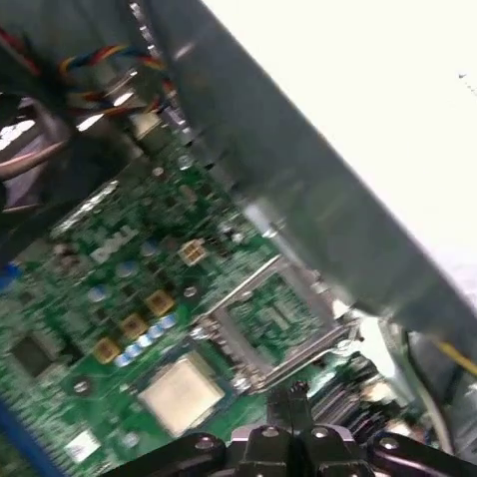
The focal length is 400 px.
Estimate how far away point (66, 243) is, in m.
0.210
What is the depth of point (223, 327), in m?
0.211
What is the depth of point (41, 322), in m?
0.207
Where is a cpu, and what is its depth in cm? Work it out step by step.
Location: (182, 394)
Endpoints: (157, 416), (212, 370)
Apparent size = √((212 − 157)² + (416 − 370)²) = 72 px
Actual size ≈ 3.7 cm
Depth = focal length × actual size ÷ apparent size = 400 × 3.7 ÷ 72 = 20.6 cm
